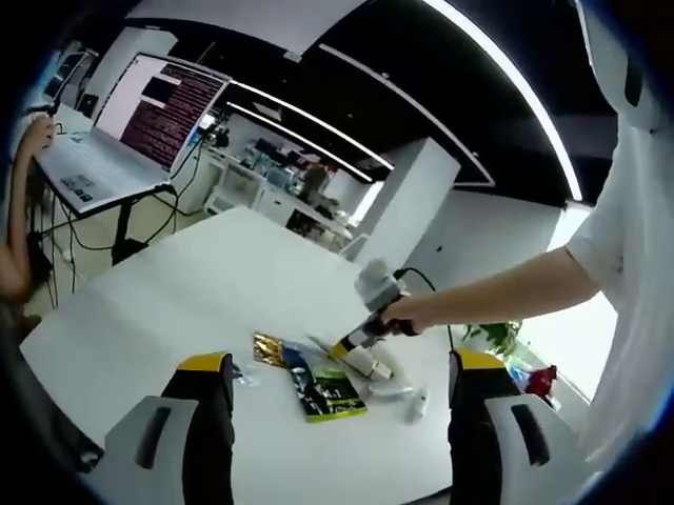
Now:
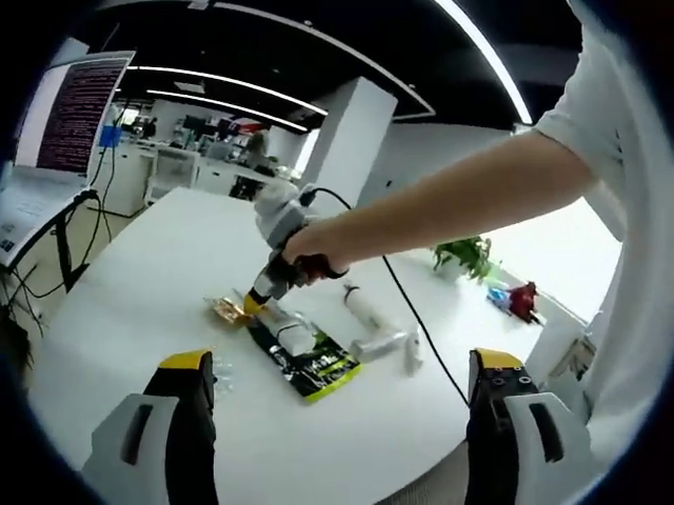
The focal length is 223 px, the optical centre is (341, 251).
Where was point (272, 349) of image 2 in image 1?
[295, 370]
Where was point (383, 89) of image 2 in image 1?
[449, 153]
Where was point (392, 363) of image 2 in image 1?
[396, 410]
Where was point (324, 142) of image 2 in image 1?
[386, 196]
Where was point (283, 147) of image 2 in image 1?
[346, 193]
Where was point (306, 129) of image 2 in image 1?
[371, 180]
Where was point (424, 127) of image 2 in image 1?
[482, 197]
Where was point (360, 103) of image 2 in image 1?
[425, 163]
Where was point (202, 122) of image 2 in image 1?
[274, 148]
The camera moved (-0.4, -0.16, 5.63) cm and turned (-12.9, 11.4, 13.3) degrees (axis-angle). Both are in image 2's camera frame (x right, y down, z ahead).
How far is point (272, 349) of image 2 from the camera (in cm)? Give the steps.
In image 1: (295, 370)
Lens distortion: too large to triangulate
Depth by eye ≈ 27.7 cm
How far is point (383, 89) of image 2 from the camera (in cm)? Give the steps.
In image 1: (449, 153)
Lens distortion: too large to triangulate
Depth by eye ≈ 260.2 cm
